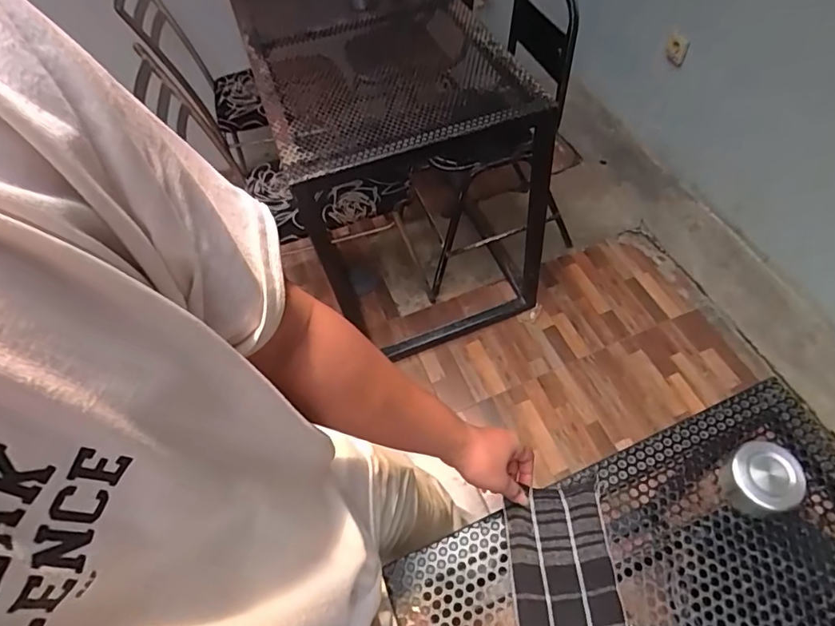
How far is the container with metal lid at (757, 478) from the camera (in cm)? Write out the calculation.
Endpoints: (718, 479), (806, 479)
Actual size ≈ 10.5 cm
Size in the image = 806 - 718 = 88 px
Focal length ≈ 500 px
Distance = focal length · actual size / size in the image = 500 · 10.5 / 88 = 59.7 cm
